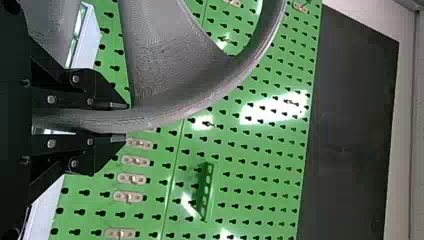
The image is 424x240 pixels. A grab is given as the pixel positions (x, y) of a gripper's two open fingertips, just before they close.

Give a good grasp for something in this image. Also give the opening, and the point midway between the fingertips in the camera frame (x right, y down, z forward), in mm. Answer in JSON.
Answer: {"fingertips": [[201, 168], [217, 191]], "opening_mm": 88, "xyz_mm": [-9, 173, 647]}

